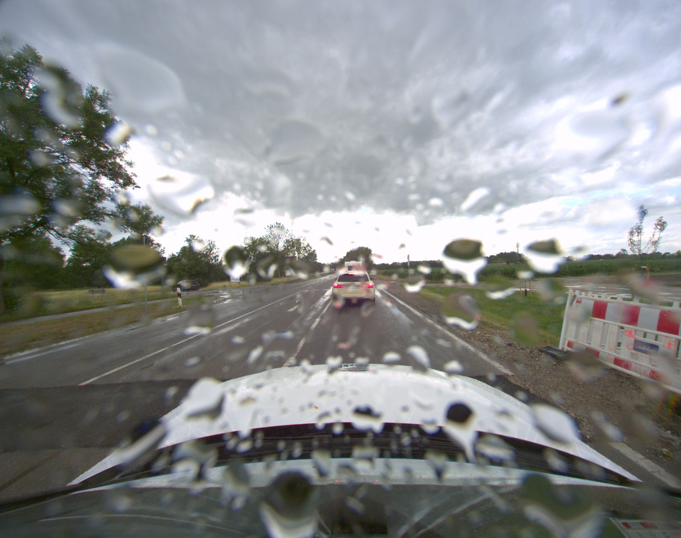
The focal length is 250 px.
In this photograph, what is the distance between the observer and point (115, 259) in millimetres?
52087

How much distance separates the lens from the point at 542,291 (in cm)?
1674

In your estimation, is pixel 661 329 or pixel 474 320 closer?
pixel 661 329

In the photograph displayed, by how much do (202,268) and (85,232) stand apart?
36987 mm

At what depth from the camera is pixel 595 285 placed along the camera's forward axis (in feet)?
69.3

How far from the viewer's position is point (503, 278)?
33559mm

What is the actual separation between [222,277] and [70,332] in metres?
55.7

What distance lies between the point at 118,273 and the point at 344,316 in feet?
207

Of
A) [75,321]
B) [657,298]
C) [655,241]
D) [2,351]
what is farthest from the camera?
[657,298]

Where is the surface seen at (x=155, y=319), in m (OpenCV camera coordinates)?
(-7.22, 1.95, 9.68)

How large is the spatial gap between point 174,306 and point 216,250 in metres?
49.4

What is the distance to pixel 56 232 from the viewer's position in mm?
15873

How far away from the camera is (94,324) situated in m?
9.28

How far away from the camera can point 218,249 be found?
58181 mm

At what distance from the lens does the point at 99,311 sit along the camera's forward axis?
1345 centimetres

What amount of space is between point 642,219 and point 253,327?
13.5 m

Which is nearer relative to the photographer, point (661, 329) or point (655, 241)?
point (661, 329)

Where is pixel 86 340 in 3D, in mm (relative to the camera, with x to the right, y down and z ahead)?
(-6697, 1864, 6585)

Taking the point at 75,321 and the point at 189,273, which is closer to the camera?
the point at 75,321

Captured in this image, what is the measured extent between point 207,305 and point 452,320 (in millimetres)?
11778

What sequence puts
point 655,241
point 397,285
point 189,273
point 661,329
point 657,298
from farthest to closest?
point 189,273
point 397,285
point 657,298
point 655,241
point 661,329

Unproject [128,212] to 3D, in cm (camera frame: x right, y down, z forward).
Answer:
(-1317, -328, 1550)

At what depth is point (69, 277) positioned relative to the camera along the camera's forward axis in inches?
2034
